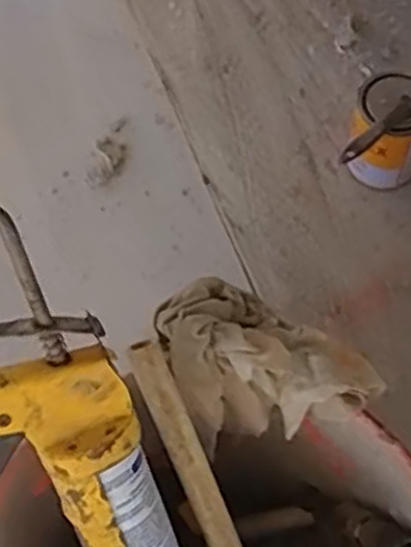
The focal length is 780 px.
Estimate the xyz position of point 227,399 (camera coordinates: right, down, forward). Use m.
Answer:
(0.013, 0.078, 0.478)

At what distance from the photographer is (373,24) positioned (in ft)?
3.368

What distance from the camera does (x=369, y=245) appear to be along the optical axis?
85.5 cm

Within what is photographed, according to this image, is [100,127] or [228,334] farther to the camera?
[100,127]

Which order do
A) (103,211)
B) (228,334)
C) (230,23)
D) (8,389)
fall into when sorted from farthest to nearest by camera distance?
(230,23)
(103,211)
(228,334)
(8,389)

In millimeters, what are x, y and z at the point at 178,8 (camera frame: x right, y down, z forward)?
(-32, -328, 1037)

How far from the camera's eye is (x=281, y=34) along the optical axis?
1020 mm

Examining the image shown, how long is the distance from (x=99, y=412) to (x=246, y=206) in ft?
1.746

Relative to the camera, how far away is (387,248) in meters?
0.855

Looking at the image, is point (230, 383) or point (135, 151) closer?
point (230, 383)

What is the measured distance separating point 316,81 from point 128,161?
10.01 inches

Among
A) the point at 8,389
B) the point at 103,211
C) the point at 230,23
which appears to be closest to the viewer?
the point at 8,389

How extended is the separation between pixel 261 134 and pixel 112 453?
0.601m

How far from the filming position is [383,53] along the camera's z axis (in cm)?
100.1

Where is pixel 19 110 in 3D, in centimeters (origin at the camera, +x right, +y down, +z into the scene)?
(-22.8, -19.7, 101.4)

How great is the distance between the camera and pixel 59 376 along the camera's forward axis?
38.3cm

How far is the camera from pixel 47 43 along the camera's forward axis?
1.048m

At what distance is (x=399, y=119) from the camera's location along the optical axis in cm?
83.9

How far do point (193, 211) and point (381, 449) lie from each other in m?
0.487

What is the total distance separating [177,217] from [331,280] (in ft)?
0.612

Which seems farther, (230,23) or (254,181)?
(230,23)

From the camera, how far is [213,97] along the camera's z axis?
0.970 metres

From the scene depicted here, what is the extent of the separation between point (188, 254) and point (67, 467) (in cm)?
49.9
